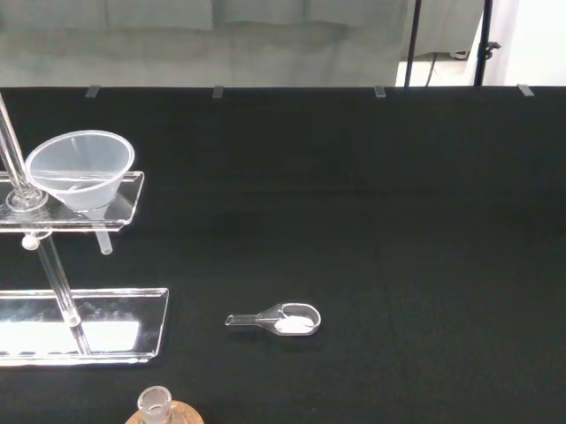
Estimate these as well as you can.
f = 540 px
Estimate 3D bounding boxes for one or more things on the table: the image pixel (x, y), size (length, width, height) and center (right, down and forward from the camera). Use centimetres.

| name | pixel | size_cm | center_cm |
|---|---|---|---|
| clear glass scoop | [286, 319] | [10.4, 2.8, 1.8] | [-1.1, 12.2, 60.5] |

